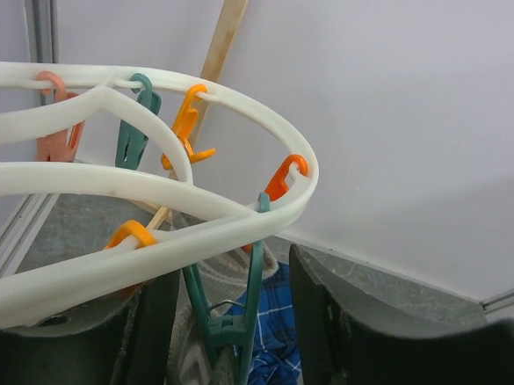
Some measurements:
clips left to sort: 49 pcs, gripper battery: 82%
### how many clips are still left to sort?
There are 49 pcs left to sort.

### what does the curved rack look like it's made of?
It looks like it's made of plastic.

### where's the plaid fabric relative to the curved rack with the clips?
The plaid fabric is below the rack.

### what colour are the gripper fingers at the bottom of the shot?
The gripper fingers are black.

